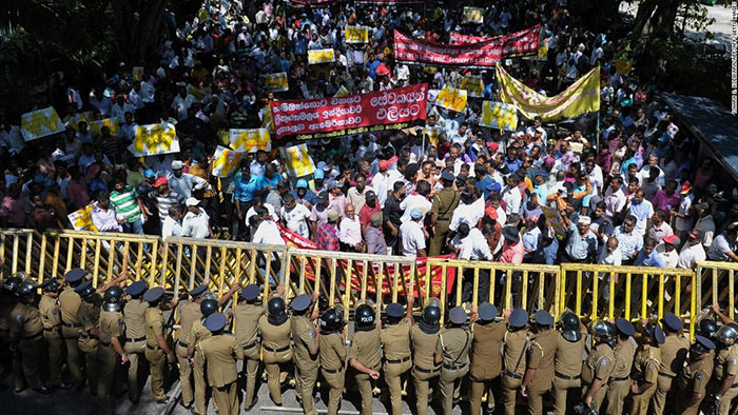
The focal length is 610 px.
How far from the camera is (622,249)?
9.75 metres

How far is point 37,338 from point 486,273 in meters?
6.57

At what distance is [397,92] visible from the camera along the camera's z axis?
464 inches

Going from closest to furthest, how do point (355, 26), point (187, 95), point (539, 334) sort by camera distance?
point (539, 334) → point (187, 95) → point (355, 26)

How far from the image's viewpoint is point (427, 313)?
756 cm

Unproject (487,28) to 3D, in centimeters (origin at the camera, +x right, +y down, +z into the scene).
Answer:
(451, -680, 2330)

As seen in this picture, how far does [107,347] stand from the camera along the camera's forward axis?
806 centimetres

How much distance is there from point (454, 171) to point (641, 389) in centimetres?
575

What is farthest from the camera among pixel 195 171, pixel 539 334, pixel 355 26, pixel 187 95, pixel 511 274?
pixel 355 26

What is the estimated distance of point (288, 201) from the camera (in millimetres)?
10258

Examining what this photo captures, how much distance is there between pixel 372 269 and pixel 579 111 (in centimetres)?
816

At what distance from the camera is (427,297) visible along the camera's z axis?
8977 mm

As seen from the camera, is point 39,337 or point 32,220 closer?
point 39,337

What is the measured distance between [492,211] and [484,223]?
86 cm

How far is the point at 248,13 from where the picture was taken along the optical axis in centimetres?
2556

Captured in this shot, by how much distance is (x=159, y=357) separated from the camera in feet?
26.7

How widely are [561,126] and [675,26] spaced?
8368 mm

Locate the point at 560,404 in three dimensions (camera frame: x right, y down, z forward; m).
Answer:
(2.40, 2.48, 7.68)

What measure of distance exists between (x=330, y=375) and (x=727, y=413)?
5057 millimetres

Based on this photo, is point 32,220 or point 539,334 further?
point 32,220

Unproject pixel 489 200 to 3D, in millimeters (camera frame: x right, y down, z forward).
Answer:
(2026, -115, 10273)

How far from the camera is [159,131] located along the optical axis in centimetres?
1248

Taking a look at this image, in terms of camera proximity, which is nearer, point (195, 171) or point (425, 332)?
point (425, 332)
